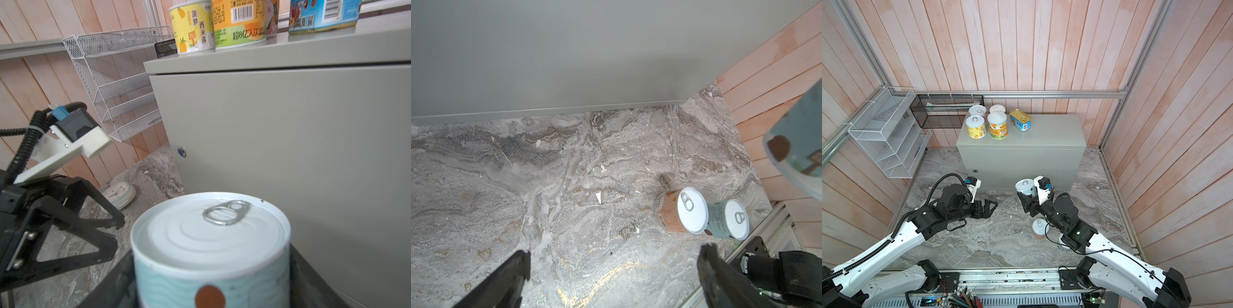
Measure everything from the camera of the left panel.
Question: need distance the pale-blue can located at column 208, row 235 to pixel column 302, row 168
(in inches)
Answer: Approximately 7.0 inches

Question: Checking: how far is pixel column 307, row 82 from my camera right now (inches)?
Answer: Approximately 6.4 inches

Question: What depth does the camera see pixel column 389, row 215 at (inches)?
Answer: Approximately 6.7 inches

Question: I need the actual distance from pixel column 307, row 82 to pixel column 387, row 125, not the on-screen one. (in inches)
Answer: Approximately 2.8 inches

